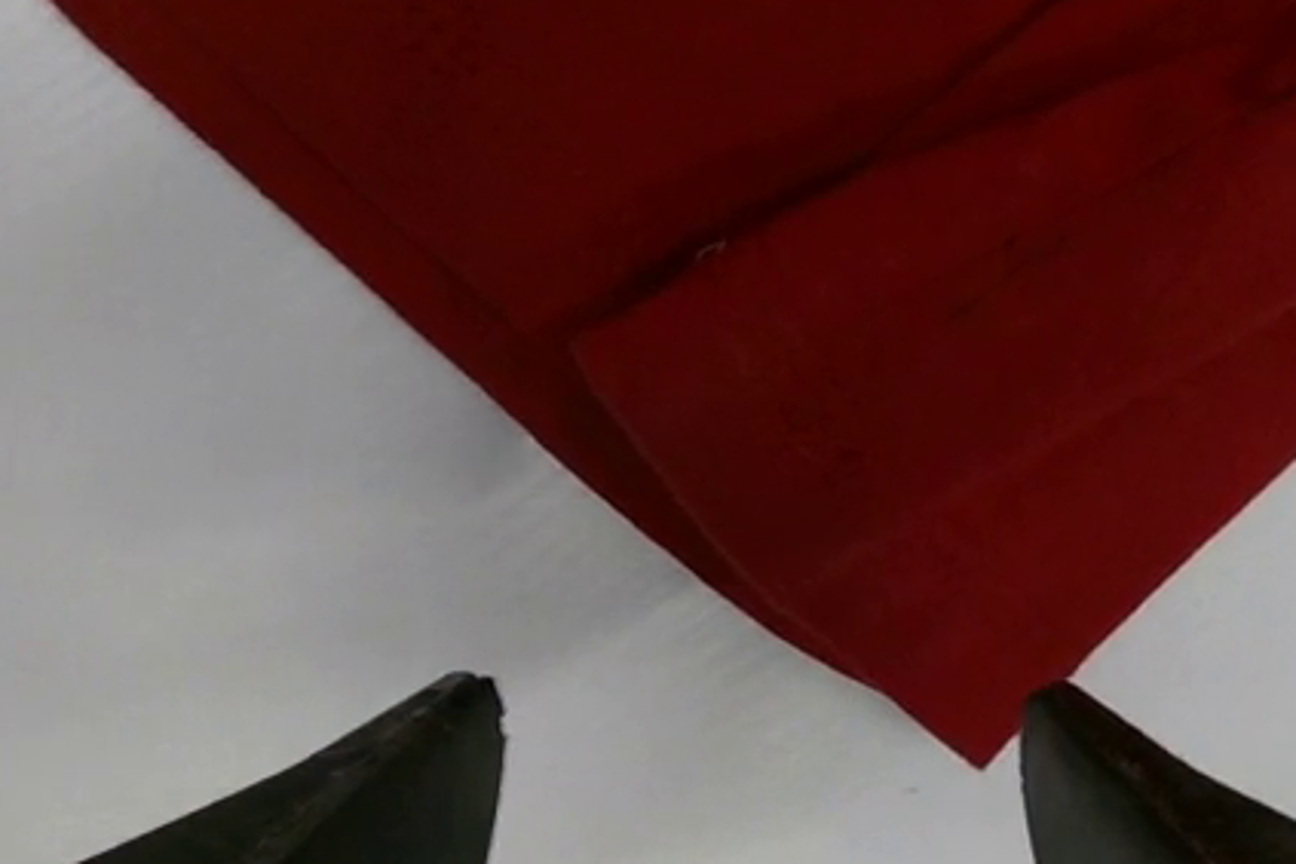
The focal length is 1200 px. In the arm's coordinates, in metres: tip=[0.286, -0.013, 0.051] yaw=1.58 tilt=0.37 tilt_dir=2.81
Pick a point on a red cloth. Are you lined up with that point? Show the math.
Red cloth: pixel (926, 191)
Where the gripper would land: (748, 610)
Offset right in the picture ≈ 0.023 m
Offset up in the picture ≈ 0.055 m
Picture right, in the arm's axes = (cos(yaw), sin(yaw)) = (cos(1.58), sin(1.58)) = (-0.009, 1.000)
Picture up, in the arm's axes = (-sin(yaw), cos(yaw)) = (-1.000, -0.009)
Move = offset right × picture right + offset up × picture up = 0.023 × (-0.009, 1.000) + 0.055 × (-1.000, -0.009) = (-0.055, 0.023) m
Target = tip + move = (0.286, -0.013) + (-0.055, 0.023) = (0.231, 0.010) m
Length of the move = √((-0.055)² + 0.023²) = 0.060 m
Lined up (within 0.02 m)? 0.060 ≥ 0.02, so no
